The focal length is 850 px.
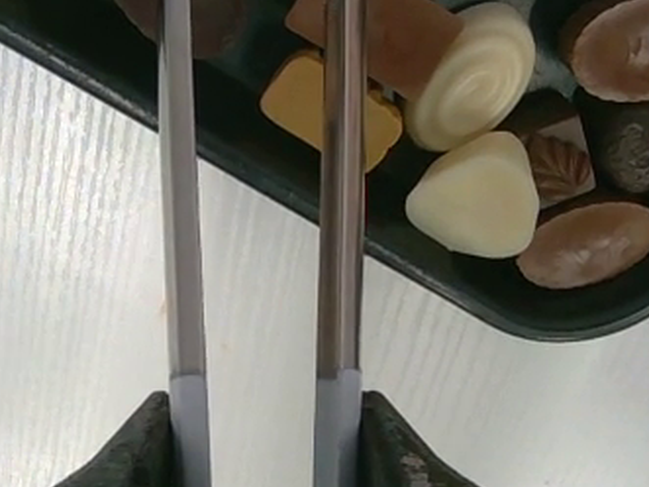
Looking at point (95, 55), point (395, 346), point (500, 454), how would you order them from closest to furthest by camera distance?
point (95, 55)
point (395, 346)
point (500, 454)

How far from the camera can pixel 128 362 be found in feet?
0.801

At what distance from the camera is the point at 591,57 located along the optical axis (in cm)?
20.0

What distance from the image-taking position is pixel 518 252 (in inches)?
8.47

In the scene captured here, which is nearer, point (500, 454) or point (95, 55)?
point (95, 55)

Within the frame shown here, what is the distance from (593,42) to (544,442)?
0.130 m

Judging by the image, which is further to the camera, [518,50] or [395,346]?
[395,346]

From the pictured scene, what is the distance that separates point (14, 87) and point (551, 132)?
0.433ft

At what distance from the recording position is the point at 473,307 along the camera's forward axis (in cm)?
21.9

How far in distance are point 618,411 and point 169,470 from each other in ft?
0.637

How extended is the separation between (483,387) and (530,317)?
0.140 ft

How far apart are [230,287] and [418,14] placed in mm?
90

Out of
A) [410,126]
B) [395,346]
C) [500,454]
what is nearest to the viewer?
[410,126]

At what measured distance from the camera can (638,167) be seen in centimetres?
21.4

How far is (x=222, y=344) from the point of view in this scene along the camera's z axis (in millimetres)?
244

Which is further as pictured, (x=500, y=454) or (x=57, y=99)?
(x=500, y=454)

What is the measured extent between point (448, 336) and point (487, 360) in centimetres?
1.5

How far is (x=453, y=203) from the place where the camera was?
0.675ft

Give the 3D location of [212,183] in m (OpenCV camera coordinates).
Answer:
(-0.030, -0.015, 0.223)

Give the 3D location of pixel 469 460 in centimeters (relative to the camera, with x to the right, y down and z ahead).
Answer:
(4.6, 6.9, 27.0)

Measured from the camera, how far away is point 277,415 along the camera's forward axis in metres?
0.256

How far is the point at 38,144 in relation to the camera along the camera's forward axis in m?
0.215

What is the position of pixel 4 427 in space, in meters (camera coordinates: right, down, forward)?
(-0.097, 0.056, 0.250)
